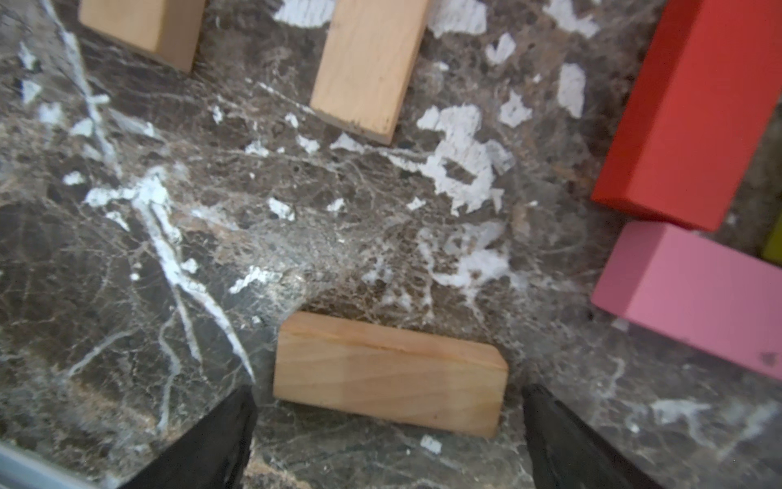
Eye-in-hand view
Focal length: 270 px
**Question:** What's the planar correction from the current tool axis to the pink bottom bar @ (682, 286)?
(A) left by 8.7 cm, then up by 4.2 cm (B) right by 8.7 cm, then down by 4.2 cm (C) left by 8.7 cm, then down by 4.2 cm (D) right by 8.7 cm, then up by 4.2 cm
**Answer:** (D)

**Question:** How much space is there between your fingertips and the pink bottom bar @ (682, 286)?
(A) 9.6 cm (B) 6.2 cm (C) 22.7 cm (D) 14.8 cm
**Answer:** (A)

